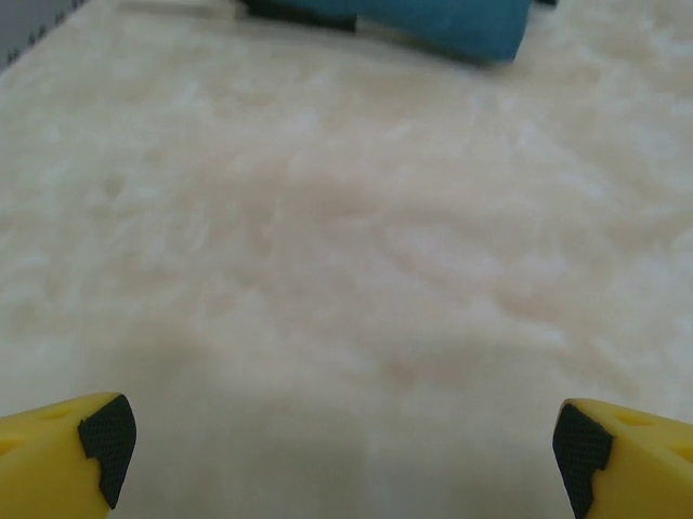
Prompt: fingertips to the blue shirt at (432, 24), full move in tool frame pls
Response: 48 mm right / 88 mm up / 193 mm forward

